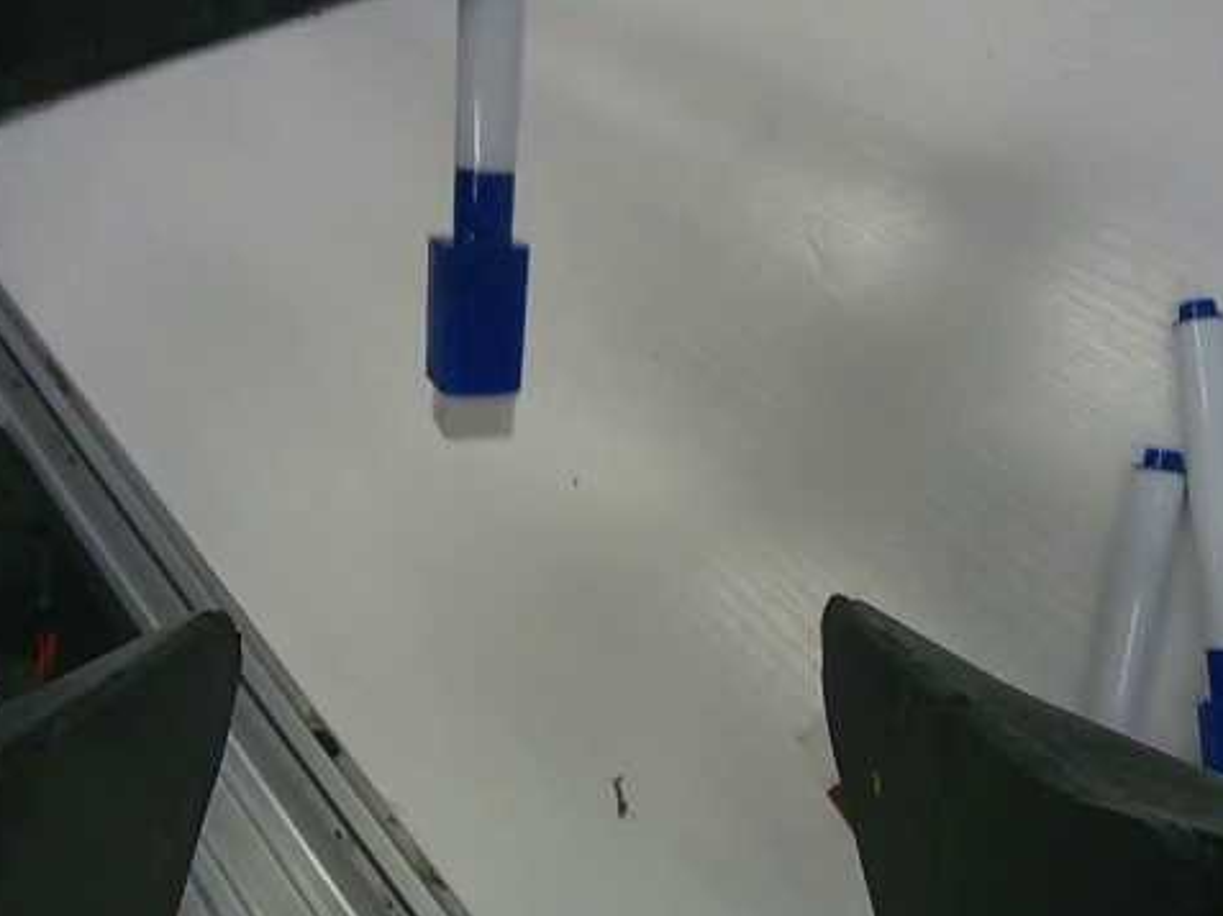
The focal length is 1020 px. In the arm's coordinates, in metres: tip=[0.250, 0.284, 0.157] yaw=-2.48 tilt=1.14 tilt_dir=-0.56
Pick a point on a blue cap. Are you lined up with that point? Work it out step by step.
Blue cap: at (1157, 458)
Where the gripper would land if lowered vertically: (854, 634)
Gap right in the picture ≈ 0.070 m
Gap up in the picture ≈ 0.034 m
Picture right, in the arm's axes = (cos(yaw), sin(yaw)) = (cos(-2.48), sin(-2.48)) = (-0.789, -0.614)
Picture up, in the arm's axes = (-sin(yaw), cos(yaw)) = (0.614, -0.789)
Move = gap right · picture right + gap up · picture up = 0.070 · (-0.789, -0.614) + 0.034 · (0.614, -0.789) = (-0.034, -0.070) m
Goal = tip + move = (0.250, 0.284) + (-0.034, -0.070) = (0.216, 0.214) m
Length of the move = √((-0.034)² + (-0.070)²) = 0.078 m
Lined up (within 0.02 m)? 0.078 ≥ 0.02, so no
